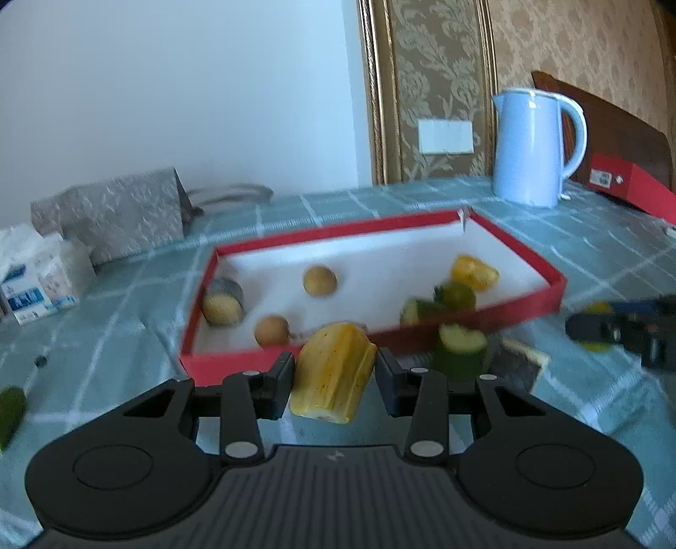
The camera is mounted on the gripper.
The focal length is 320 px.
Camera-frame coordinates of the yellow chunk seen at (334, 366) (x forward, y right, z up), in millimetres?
[128, 0, -35]

